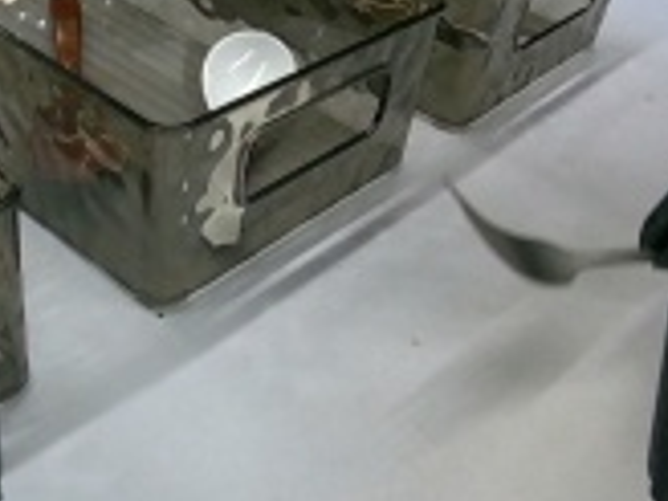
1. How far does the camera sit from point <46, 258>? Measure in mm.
Roughly 318 mm
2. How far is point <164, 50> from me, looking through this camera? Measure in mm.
Roughly 444 mm
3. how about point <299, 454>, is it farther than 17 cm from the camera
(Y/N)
Y
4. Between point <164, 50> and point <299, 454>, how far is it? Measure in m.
Roughly 0.250 m
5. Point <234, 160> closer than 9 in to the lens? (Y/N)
N
